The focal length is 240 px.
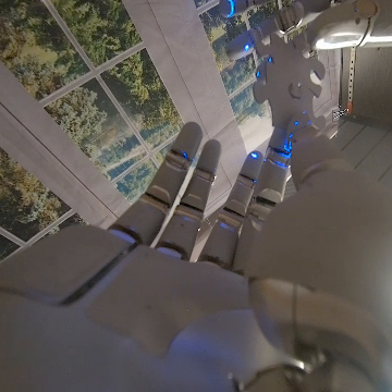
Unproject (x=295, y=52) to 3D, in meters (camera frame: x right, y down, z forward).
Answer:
(0.056, -0.074, 0.130)

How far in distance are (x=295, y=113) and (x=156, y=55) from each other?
1.760 ft

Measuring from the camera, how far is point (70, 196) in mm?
627

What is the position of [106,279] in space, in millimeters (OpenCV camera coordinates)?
(-21, 19, 66)

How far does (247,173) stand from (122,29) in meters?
0.519

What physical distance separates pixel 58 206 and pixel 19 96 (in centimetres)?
21.5

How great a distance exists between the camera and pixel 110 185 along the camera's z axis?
65.7 centimetres

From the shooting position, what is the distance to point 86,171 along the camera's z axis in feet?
2.035

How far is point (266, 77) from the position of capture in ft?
0.425

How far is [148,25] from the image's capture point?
0.556 meters

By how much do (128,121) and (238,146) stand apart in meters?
0.339

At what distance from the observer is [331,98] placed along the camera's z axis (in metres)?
0.898

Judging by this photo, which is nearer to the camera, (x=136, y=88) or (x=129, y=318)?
(x=129, y=318)

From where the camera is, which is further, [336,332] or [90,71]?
[90,71]

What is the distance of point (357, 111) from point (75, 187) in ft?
7.253

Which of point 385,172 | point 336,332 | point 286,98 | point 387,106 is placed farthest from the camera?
point 387,106

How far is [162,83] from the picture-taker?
0.612 metres

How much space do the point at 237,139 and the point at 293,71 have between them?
660 mm

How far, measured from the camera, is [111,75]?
564mm

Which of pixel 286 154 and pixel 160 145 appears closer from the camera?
pixel 286 154

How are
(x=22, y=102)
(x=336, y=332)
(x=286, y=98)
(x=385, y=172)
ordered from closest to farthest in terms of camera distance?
1. (x=336, y=332)
2. (x=286, y=98)
3. (x=22, y=102)
4. (x=385, y=172)

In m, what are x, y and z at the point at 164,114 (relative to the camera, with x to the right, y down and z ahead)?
(-0.072, -0.186, 0.642)

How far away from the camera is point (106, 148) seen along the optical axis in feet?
2.026
